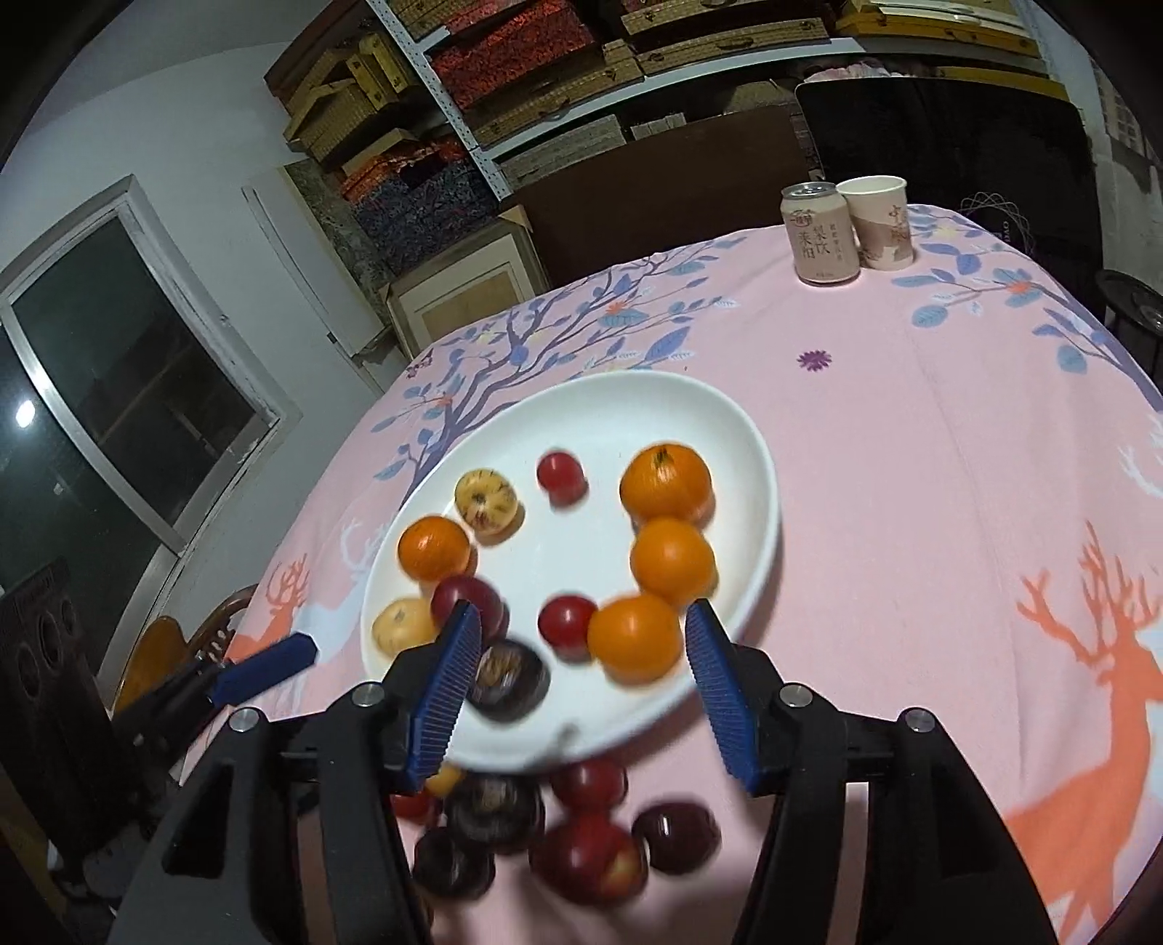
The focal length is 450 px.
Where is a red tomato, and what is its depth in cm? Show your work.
Location: (559, 470)
Endpoints: (547, 453), (576, 501)
Size in the image = sqrt((576 - 547)^2 + (501 - 453)^2) = 56 px
Physical size: about 3.4 cm
Depth = focal length * physical size / size in the image = 450 * 3.4 / 56 = 27.3 cm
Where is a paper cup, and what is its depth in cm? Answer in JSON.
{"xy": [878, 208], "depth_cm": 26.7}
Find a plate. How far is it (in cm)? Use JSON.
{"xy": [603, 418], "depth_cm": 30.7}
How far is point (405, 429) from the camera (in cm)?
50.7
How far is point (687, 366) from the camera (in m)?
0.338
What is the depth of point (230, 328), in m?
1.006
